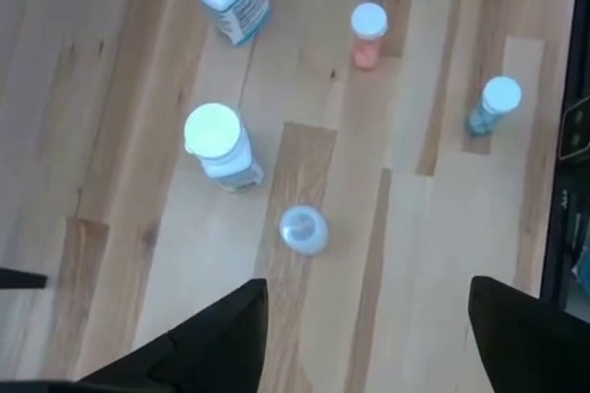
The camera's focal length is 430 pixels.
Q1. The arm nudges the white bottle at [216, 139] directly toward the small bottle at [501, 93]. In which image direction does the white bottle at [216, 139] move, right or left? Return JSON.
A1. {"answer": "right"}

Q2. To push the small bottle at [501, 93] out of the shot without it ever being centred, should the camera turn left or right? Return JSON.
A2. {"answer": "left"}

